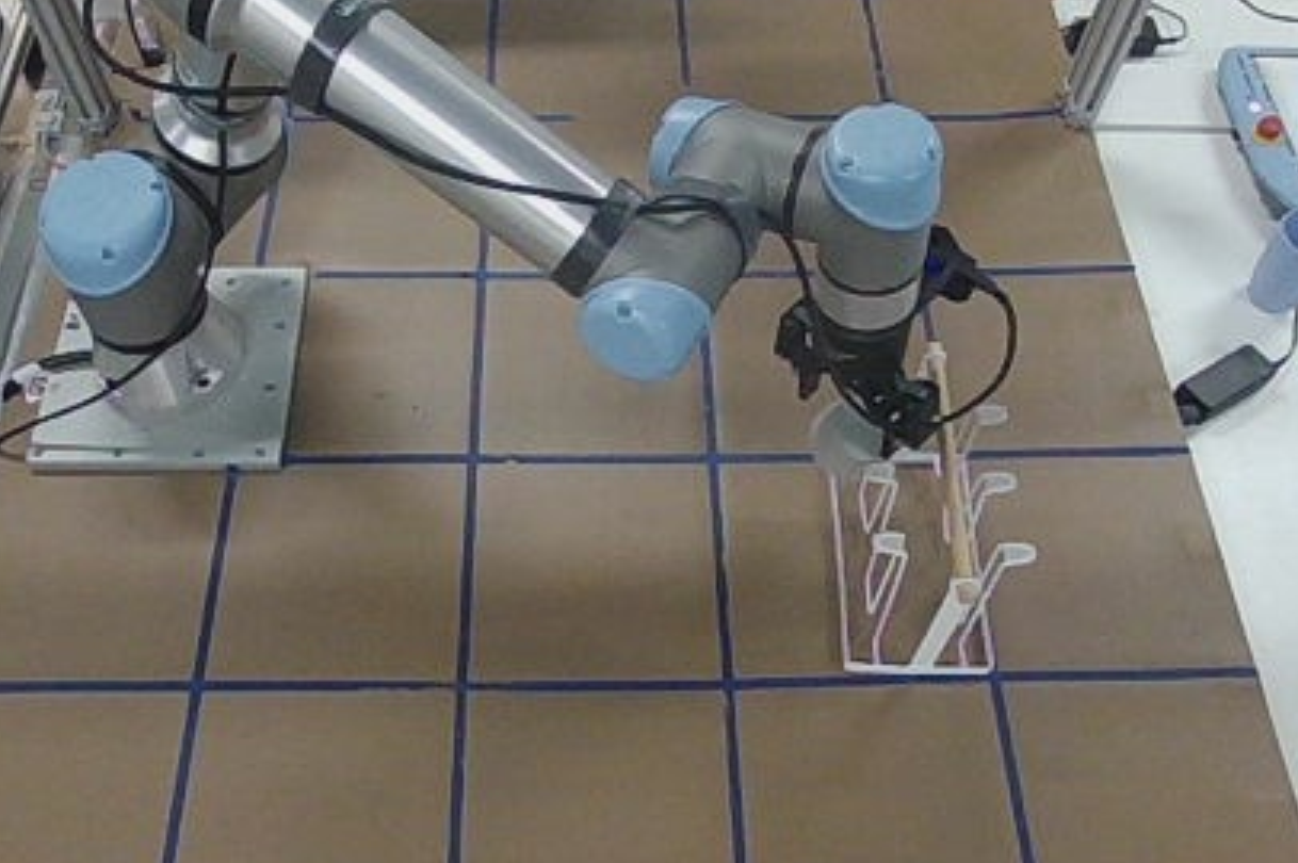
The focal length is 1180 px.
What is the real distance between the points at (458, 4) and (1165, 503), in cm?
104.2
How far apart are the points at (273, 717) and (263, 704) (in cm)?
1.5
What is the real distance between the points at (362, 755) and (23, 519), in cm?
42.3
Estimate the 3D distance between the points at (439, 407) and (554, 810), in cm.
43.4
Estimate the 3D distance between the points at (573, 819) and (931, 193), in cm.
57.4
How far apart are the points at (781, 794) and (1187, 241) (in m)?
0.89
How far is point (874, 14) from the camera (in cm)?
150.4
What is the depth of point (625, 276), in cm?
73.1
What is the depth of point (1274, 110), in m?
1.47
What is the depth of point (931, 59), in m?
1.46
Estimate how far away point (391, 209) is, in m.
1.35
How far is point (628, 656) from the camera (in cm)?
107.2
